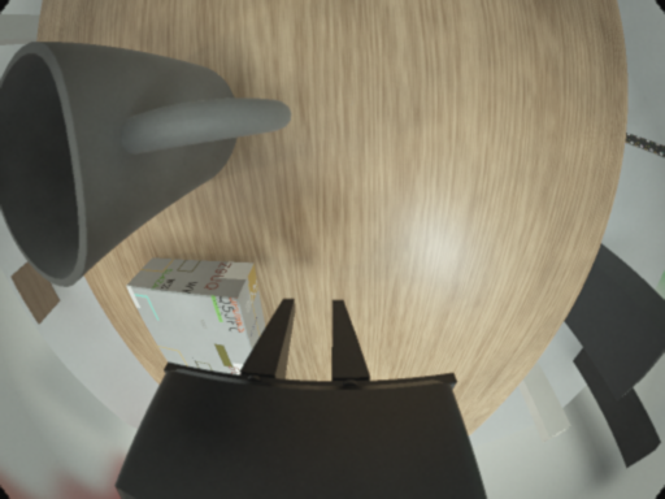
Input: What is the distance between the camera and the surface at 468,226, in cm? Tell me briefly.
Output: 14.5 cm.
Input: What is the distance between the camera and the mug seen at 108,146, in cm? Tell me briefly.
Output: 3.7 cm.
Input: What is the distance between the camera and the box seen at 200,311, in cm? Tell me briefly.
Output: 13.3 cm.
